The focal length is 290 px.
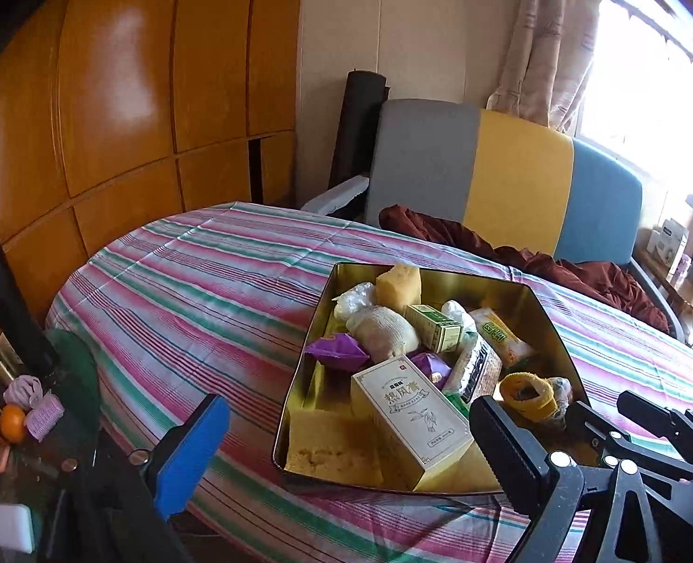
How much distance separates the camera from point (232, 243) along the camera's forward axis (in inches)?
21.22

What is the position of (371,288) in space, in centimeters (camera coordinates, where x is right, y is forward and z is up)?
(3.1, 34.4, -0.9)

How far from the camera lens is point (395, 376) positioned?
8.39 inches

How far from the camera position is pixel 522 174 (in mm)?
830

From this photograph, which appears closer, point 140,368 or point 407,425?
point 407,425

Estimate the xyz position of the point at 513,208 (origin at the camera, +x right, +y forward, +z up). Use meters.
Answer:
(0.592, 0.878, 0.274)

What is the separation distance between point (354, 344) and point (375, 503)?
0.471 feet

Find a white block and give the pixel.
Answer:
[12, 527]

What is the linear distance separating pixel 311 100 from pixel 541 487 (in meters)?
1.56

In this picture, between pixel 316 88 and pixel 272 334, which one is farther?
pixel 316 88

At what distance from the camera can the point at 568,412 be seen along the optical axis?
0.12 metres

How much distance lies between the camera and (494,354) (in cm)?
27.5

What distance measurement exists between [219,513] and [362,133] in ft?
4.04

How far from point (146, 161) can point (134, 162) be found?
0.141ft

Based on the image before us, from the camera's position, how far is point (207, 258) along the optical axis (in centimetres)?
49.0

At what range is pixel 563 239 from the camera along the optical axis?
0.82m

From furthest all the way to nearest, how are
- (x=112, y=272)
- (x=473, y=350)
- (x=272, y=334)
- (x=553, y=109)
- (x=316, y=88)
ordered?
(x=316, y=88) → (x=553, y=109) → (x=112, y=272) → (x=272, y=334) → (x=473, y=350)

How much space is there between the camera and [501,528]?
5.39 inches
